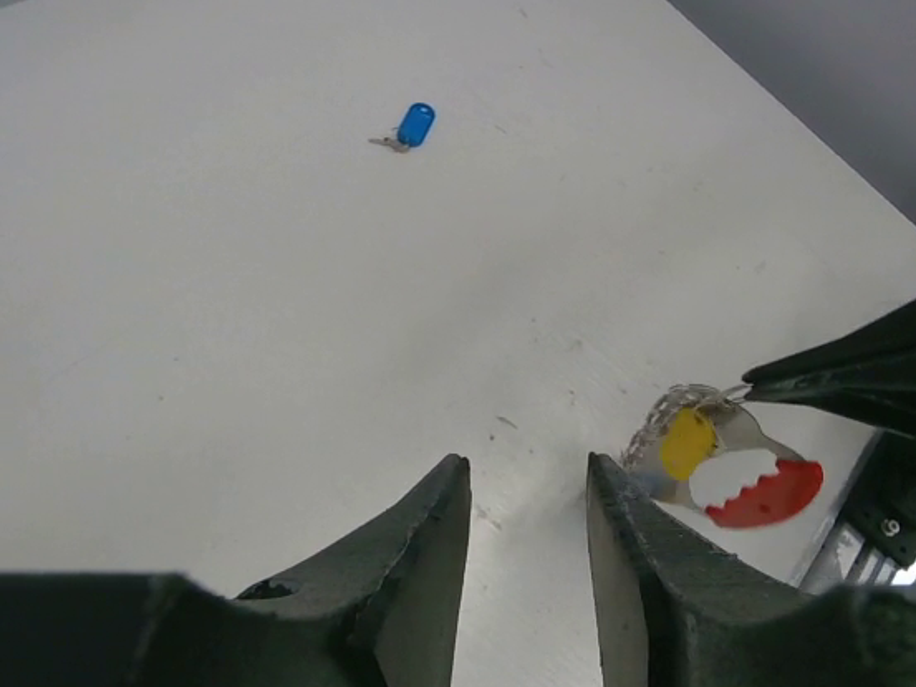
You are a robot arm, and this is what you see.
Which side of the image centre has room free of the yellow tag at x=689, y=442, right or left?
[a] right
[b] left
b

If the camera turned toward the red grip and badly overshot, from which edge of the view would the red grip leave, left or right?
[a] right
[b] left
b

